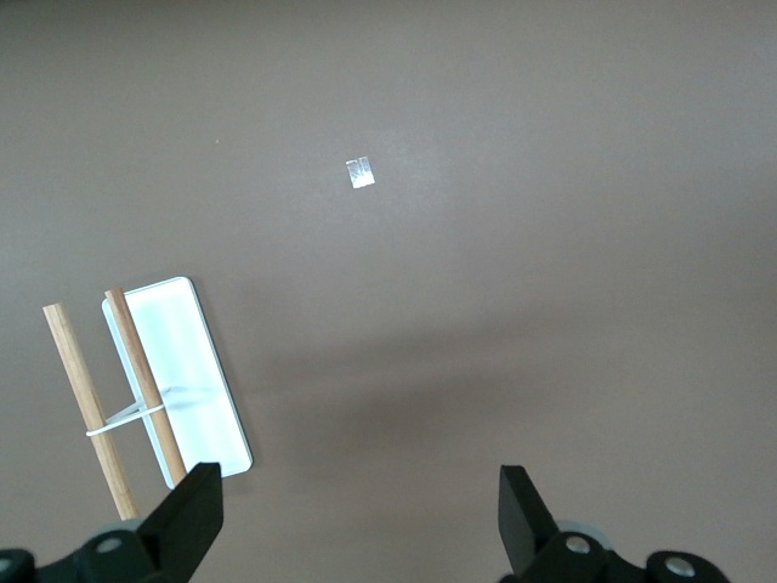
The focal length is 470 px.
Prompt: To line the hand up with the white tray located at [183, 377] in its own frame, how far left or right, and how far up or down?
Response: 22.8 centimetres to the left, then 6.2 centimetres down

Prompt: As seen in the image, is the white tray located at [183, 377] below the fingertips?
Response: no

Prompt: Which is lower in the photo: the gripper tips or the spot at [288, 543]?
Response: the spot at [288, 543]

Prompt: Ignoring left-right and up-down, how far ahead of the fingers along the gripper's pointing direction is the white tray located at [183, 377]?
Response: 36.5 centimetres

